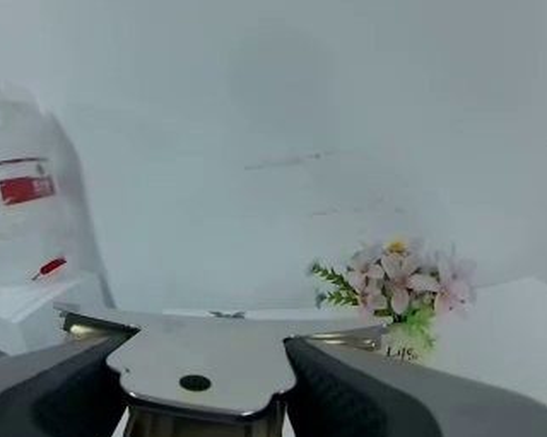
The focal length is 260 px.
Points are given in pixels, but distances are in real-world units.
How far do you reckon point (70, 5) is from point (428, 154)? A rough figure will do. 1.02 metres
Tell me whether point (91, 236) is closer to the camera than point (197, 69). nope
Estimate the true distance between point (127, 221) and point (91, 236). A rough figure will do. 0.14 metres
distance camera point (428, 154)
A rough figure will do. 0.54 metres
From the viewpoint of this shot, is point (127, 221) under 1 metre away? yep
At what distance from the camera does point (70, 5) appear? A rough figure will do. 0.46 metres
